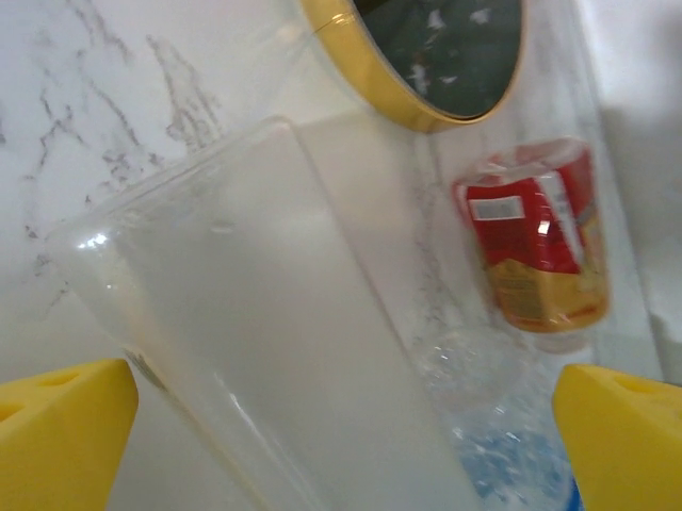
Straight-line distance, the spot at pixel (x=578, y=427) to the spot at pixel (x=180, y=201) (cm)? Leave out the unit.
9.3
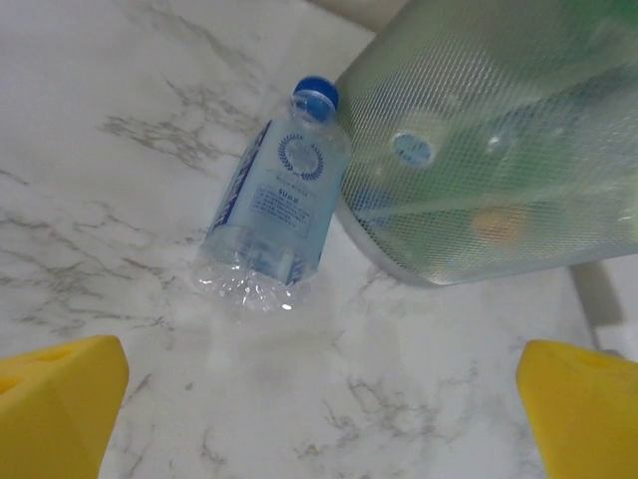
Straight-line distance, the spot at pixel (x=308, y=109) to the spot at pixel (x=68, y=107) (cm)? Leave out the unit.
14.1
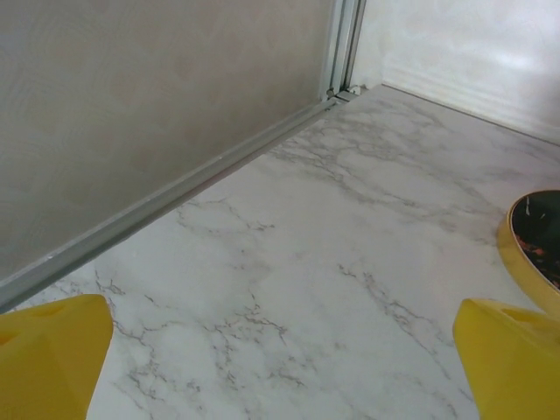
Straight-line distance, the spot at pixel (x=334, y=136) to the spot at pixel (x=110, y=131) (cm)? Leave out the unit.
23.3
